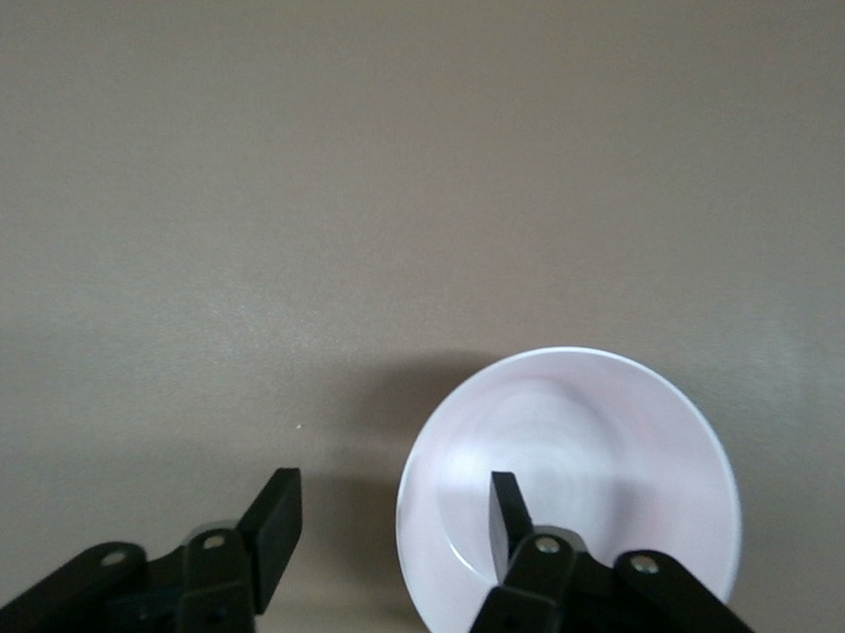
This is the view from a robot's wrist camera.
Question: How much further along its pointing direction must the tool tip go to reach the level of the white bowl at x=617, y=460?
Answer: about 42 mm

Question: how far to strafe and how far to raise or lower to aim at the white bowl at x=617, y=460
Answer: 87 mm to the right and 3 mm up

